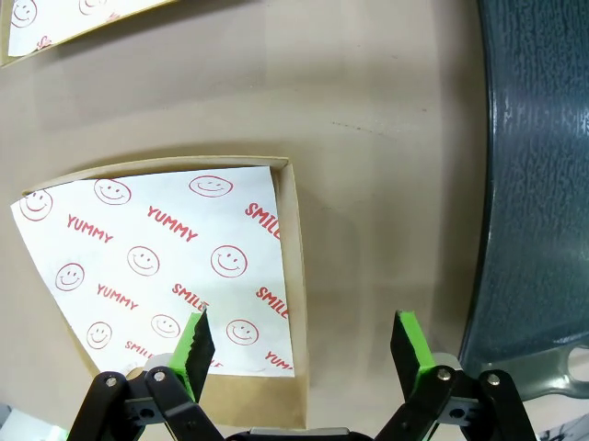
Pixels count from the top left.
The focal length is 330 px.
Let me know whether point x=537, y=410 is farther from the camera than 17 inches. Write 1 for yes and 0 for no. 0
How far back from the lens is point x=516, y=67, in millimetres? 111 millimetres or so.
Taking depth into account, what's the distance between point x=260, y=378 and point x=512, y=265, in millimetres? Roughly 152 millimetres.
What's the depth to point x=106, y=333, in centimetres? I'd estimate 16.6 centimetres.
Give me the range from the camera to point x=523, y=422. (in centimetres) About 6.3 centimetres.
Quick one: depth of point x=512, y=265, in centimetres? Close to 14.5 centimetres.
